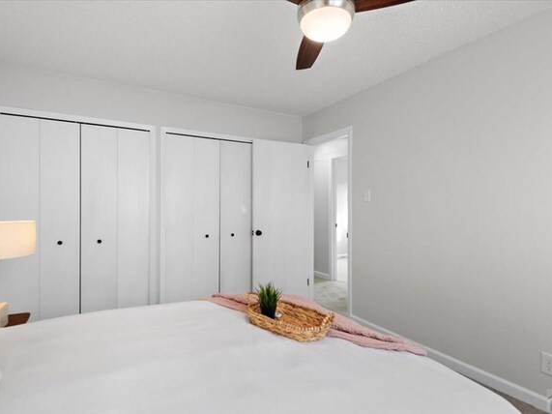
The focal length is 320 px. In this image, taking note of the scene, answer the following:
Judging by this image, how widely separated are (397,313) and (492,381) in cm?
86

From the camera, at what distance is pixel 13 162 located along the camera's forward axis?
2.77 meters

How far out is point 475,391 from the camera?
3.44 feet

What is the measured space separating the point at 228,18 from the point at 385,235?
2.27m

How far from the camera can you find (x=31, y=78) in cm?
289

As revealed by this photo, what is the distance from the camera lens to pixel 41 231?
2863mm

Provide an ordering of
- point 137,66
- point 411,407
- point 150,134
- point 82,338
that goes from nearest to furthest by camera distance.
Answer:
point 411,407 → point 82,338 → point 137,66 → point 150,134

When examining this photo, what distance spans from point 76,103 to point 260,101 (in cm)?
187

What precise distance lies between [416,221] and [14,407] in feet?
9.07

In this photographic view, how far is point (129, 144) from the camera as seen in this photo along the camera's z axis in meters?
3.24

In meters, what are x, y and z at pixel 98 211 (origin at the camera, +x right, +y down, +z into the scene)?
(-1.73, 0.04, 3.09)

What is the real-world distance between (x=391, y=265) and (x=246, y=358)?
2.14 m

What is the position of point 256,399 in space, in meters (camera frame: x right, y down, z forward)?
(-0.06, 0.60, 0.99)

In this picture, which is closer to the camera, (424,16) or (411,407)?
(411,407)

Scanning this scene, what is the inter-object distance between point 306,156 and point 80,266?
2806mm

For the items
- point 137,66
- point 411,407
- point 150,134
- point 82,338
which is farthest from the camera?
point 150,134

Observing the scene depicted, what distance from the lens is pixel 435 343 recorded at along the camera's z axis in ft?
8.63

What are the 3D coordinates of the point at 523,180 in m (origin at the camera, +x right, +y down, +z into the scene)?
(1.63, -0.17, 2.09)

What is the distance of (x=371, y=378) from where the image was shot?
43.5 inches

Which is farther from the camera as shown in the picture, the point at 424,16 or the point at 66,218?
the point at 66,218

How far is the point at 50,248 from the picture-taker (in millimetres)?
2898

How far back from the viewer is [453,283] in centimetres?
249

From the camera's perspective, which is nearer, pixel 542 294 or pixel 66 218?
pixel 542 294
